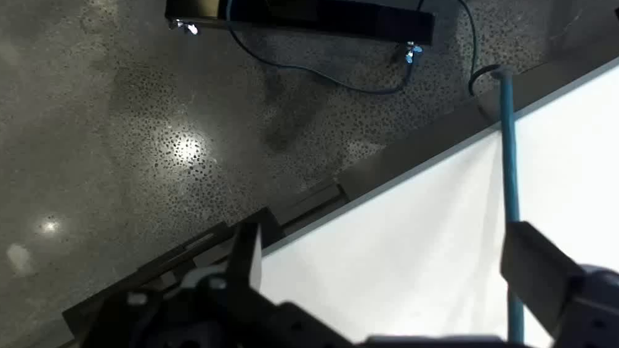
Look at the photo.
[request] the camera and the spot at (494, 319) less than 10 cm apart? (yes/no)
[reply] no
[request] How far is the spot at (143, 259) from me, looking through this camera?
[reply] 120.0 cm
[request] Looking at this photo, is the spot at (380, 327) or the spot at (197, 222) farther from where the picture was taken?
[reply] the spot at (197, 222)
